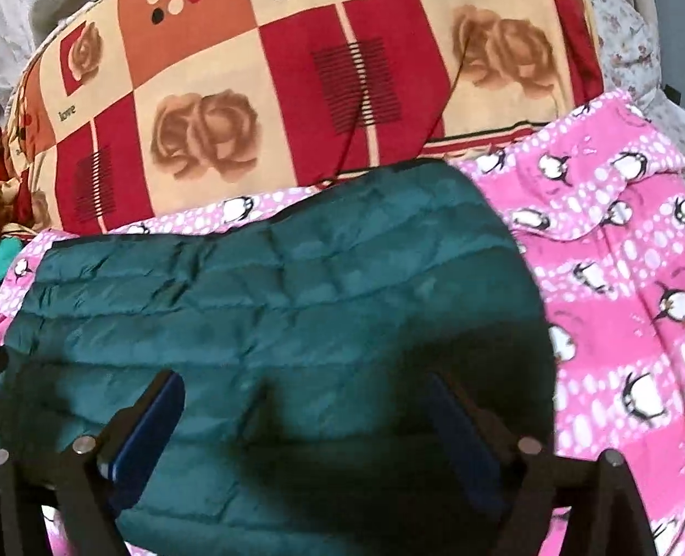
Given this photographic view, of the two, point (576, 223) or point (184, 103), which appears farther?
point (184, 103)

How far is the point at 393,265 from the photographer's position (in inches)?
7.94

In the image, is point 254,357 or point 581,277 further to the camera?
point 581,277

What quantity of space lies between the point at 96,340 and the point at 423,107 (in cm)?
47.9

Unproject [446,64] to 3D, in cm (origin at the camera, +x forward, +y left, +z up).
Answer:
(40.9, -16.2, 31.3)

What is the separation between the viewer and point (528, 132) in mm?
406

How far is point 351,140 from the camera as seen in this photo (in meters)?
0.46

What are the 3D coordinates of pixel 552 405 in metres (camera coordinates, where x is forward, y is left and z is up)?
(0.135, -0.106, -0.061)

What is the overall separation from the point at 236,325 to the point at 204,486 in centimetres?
9.3

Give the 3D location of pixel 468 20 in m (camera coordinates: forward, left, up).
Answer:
(0.383, -0.209, 0.397)

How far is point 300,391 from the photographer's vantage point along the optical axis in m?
0.16

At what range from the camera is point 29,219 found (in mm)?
526

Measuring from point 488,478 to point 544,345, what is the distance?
10.7 cm

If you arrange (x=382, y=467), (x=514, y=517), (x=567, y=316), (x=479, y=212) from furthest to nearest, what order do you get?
(x=567, y=316)
(x=479, y=212)
(x=382, y=467)
(x=514, y=517)

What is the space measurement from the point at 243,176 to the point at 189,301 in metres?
0.33

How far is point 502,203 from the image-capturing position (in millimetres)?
391

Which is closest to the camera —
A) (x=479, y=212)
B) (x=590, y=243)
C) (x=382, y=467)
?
(x=382, y=467)

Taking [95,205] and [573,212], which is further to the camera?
[95,205]

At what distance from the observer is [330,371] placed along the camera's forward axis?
167 mm

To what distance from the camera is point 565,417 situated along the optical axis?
7.50 inches

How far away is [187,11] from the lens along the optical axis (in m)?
0.39

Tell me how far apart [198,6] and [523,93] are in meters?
0.54

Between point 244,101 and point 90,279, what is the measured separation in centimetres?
35.4
